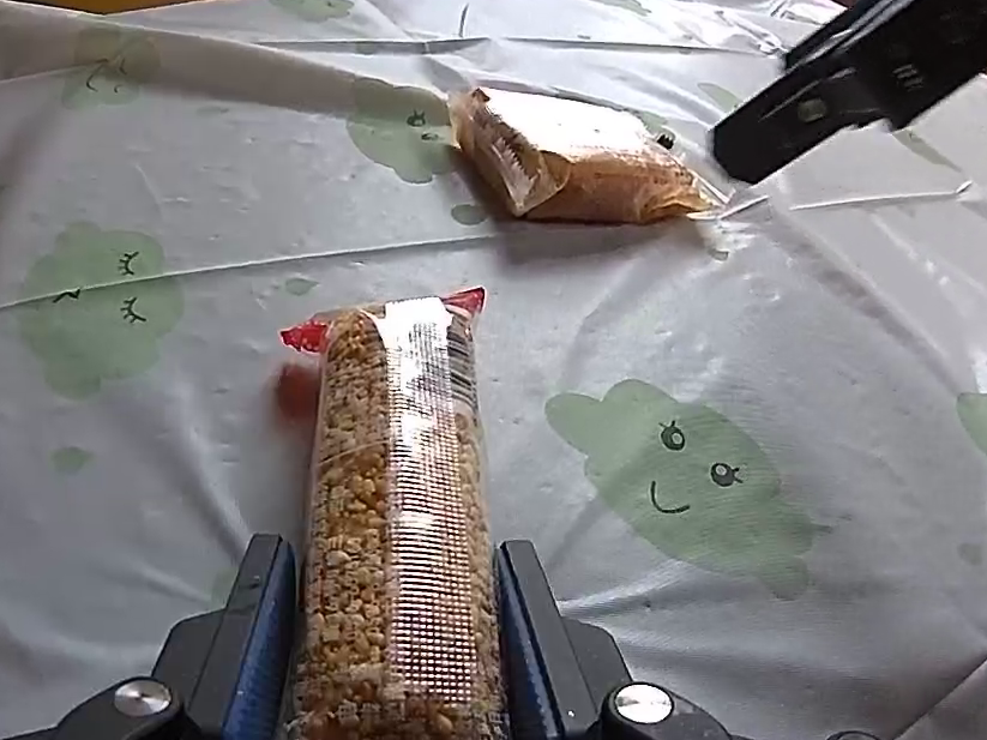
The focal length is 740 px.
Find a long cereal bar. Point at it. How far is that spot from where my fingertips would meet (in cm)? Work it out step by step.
Where the fingertips would meet: pixel (384, 560), depth ≈ 13.1 cm
Long cereal bar: pixel (403, 632), depth ≈ 9.2 cm
Forward = object depth − fingertip depth = 9.2 − 13.1 = -3.9 cm
Right of the fingertips ≈ 0.3 cm
Down from the fingertips ≈ 0.0 cm
Total distance = √(forward² + right² + down²) = √((-3.9)² + 0.3² + 0.0²) = 3.9 cm
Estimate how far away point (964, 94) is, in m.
0.425
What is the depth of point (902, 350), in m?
0.184
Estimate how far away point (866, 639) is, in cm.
11.4
